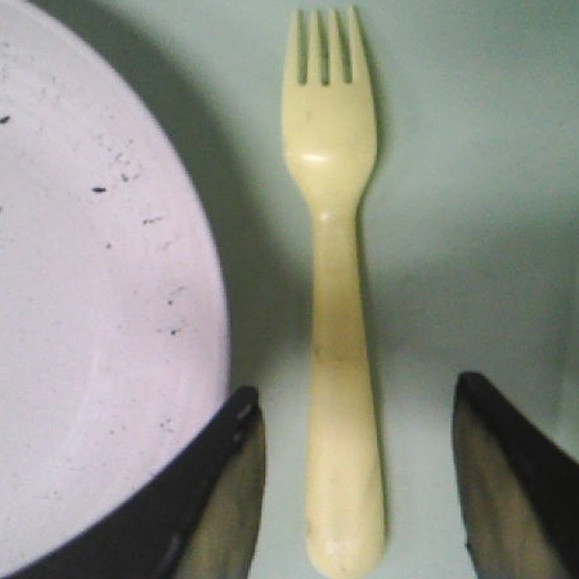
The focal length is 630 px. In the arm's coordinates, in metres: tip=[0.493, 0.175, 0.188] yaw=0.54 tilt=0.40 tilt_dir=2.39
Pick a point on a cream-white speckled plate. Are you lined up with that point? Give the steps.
Cream-white speckled plate: pixel (62, 296)
Going straight down, the gripper lands at: (393, 371)
Gap right in the picture ≈ -0.094 m
Gap up in the picture ≈ 0.025 m
Picture right, in the arm's axes = (cos(yaw), sin(yaw)) = (cos(0.54), sin(0.54)) = (0.858, 0.514)
Picture up, in the arm's axes = (-sin(yaw), cos(yaw)) = (-0.514, 0.858)
Move = gap right · picture right + gap up · picture up = -0.094 · (0.858, 0.514) + 0.025 · (-0.514, 0.858) = (-0.094, -0.027) m
New position = tip + move = (0.493, 0.175) + (-0.094, -0.027) = (0.399, 0.148) m
Length of the move = √((-0.094)² + (-0.027)²) = 0.098 m
Lined up (within 0.02 m)? 0.098 ≥ 0.02, so no
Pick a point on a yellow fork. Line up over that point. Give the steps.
Yellow fork: pixel (333, 296)
Going straight down, the gripper lands at: (393, 371)
Gap right in the picture ≈ -0.016 m
Gap up in the picture ≈ 0.022 m
Picture right, in the arm's axes = (cos(yaw), sin(yaw)) = (cos(0.54), sin(0.54)) = (0.858, 0.514)
Picture up, in the arm's axes = (-sin(yaw), cos(yaw)) = (-0.514, 0.858)
Move = gap right · picture right + gap up · picture up = -0.016 · (0.858, 0.514) + 0.022 · (-0.514, 0.858) = (-0.025, 0.011) m
New position = tip + move = (0.493, 0.175) + (-0.025, 0.011) = (0.468, 0.186) m
Length of the move = √((-0.025)² + 0.011²) = 0.027 m
Lined up already (within 0.02 m)? 0.027 ≥ 0.02, so no
